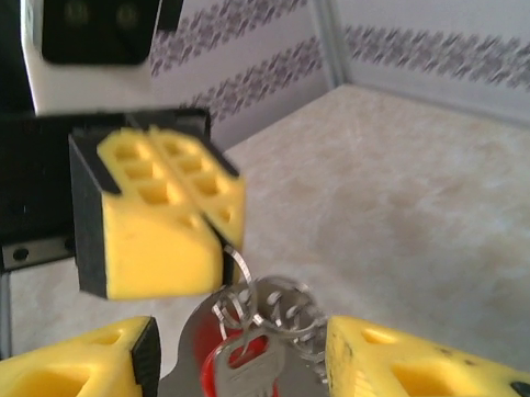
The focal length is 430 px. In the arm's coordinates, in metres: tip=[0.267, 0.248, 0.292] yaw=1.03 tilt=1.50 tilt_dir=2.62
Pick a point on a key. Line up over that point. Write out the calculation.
Key: at (241, 381)
Going straight down, the gripper lands: below the picture
Error right in the picture: about -0.010 m
Error up in the picture: about 0.013 m
Picture right, in the arm's axes = (cos(yaw), sin(yaw)) = (cos(1.03), sin(1.03)) = (0.515, 0.857)
Picture up, in the arm's axes = (-sin(yaw), cos(yaw)) = (-0.857, 0.515)
Move = error right * picture right + error up * picture up = -0.010 * (0.515, 0.857) + 0.013 * (-0.857, 0.515) = (-0.016, -0.002) m
New position = tip + move = (0.267, 0.248) + (-0.016, -0.002) = (0.251, 0.246) m
Distance to move = sqrt((-0.016)^2 + (-0.002)^2) = 0.016 m
Already lined up (within 0.02 m)? 0.016 < 0.02, so yes
